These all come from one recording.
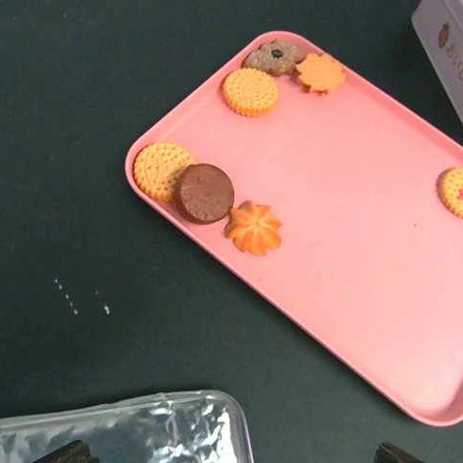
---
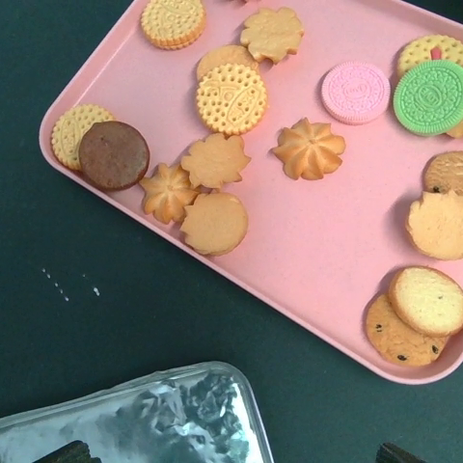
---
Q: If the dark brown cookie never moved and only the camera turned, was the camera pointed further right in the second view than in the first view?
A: yes
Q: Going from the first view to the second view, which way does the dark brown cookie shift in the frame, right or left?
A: left
